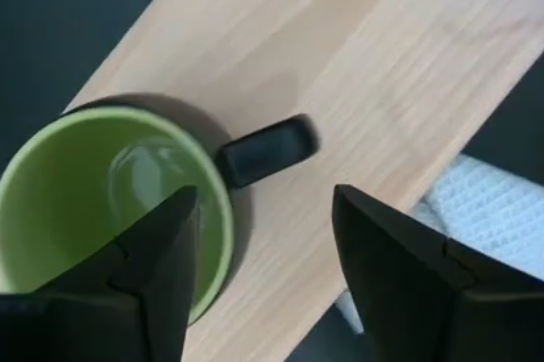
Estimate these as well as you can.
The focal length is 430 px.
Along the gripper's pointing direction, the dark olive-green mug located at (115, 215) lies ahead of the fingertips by 0.12 m.
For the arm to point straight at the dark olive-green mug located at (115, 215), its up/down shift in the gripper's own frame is 0.07 m down.
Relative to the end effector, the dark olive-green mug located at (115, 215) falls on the left.
